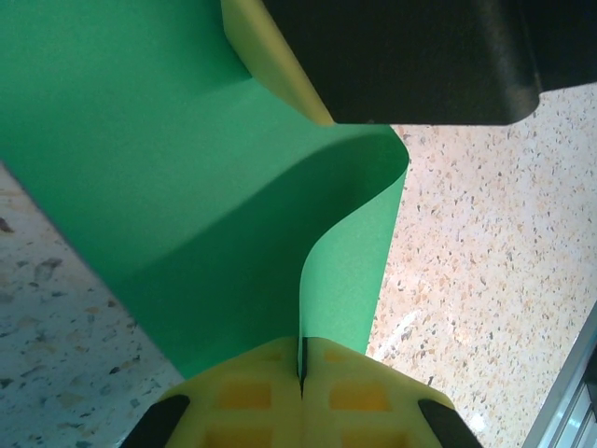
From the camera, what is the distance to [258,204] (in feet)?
0.344

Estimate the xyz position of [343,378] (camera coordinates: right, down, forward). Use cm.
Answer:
(0.9, 3.0, 7.0)

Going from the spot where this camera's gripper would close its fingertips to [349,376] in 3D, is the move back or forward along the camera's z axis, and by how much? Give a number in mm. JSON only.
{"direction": "back", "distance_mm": 23}

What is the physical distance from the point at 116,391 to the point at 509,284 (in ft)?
0.606

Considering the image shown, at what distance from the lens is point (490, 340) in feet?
0.591

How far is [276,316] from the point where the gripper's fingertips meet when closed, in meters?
0.018

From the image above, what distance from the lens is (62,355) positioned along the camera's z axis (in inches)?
3.18

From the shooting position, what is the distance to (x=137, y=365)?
9.0 cm

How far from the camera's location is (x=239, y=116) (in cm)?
9.9

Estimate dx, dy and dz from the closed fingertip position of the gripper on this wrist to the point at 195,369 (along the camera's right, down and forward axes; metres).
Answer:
(-0.029, 0.005, 0.004)

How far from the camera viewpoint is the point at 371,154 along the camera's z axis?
12.5 cm

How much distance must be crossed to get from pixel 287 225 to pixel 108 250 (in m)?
0.049

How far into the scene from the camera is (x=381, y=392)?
65 mm

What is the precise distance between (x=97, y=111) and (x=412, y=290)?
0.123 metres

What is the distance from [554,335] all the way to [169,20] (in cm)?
26.1

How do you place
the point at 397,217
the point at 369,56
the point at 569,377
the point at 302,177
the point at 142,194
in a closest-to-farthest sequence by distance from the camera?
the point at 369,56
the point at 142,194
the point at 302,177
the point at 397,217
the point at 569,377

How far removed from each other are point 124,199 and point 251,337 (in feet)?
0.168

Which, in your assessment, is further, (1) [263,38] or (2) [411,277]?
(2) [411,277]

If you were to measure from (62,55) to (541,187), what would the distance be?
22.5 centimetres

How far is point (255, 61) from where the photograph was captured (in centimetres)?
8.5

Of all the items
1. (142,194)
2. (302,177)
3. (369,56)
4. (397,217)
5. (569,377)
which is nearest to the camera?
(369,56)

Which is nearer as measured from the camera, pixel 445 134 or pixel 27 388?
pixel 27 388

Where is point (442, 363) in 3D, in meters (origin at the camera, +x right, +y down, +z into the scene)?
(0.064, 0.062, 0.159)

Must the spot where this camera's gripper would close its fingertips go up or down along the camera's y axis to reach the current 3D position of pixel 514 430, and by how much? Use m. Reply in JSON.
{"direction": "down", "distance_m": 0.081}

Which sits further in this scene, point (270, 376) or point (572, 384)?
point (572, 384)

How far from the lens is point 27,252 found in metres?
0.076

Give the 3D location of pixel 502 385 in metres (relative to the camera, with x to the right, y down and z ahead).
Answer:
(0.107, 0.085, 0.189)
